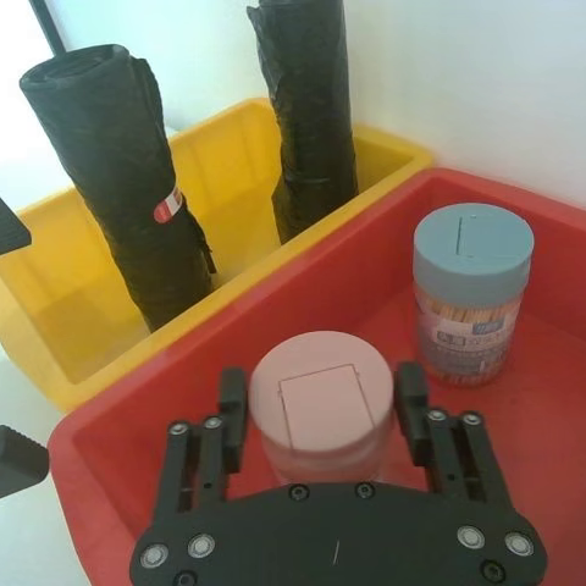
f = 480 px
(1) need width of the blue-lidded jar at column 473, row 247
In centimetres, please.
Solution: The estimated width of the blue-lidded jar at column 473, row 247 is 4.4 centimetres.
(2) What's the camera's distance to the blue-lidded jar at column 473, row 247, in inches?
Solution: The camera sees the blue-lidded jar at column 473, row 247 at a depth of 7.9 inches.
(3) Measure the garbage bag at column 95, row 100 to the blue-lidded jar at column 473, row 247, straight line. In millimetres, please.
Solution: The distance separating the garbage bag at column 95, row 100 and the blue-lidded jar at column 473, row 247 is roughly 165 millimetres.
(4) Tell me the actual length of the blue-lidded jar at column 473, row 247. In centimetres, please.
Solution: The overall length of the blue-lidded jar at column 473, row 247 works out to 8.9 centimetres.
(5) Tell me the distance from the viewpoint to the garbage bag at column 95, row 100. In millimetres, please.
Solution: The depth of the garbage bag at column 95, row 100 is 191 millimetres.
